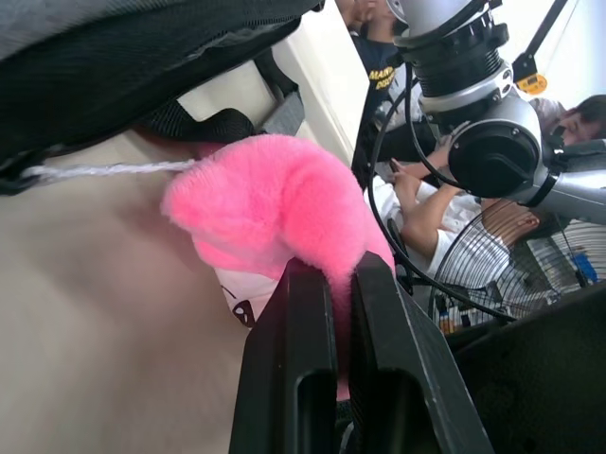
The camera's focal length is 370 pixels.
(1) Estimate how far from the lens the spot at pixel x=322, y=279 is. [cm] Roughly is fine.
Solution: 7 centimetres
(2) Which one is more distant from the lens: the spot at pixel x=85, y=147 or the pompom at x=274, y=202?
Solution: The spot at pixel x=85, y=147
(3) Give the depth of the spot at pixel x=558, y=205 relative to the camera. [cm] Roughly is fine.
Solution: 29 centimetres
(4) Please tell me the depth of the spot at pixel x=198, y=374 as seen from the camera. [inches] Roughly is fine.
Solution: 4 inches
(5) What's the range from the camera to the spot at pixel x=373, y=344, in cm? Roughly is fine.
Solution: 6 centimetres
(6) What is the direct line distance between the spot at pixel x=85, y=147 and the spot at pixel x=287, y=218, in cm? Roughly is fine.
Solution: 7 centimetres
